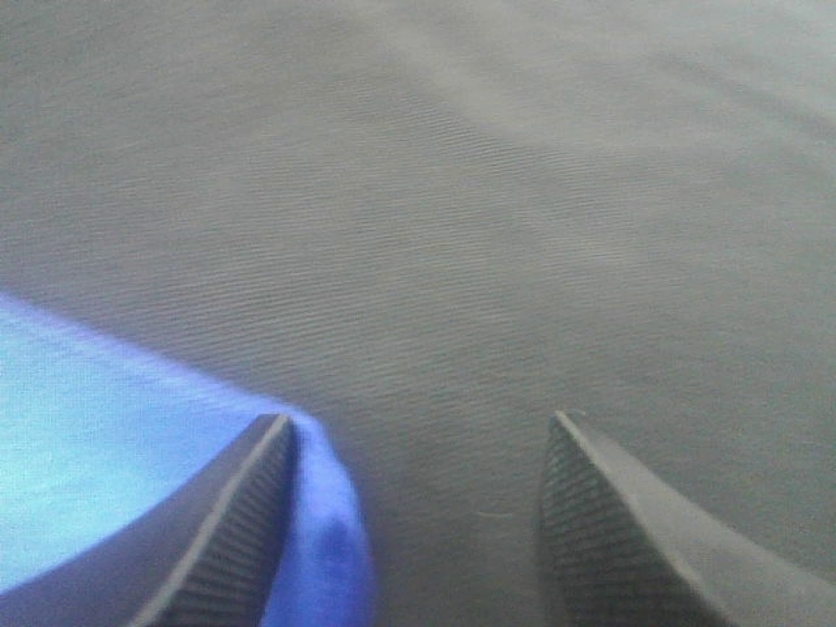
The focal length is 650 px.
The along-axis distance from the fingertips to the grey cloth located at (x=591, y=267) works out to 10 cm.
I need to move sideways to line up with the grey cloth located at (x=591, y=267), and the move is 6 cm right.
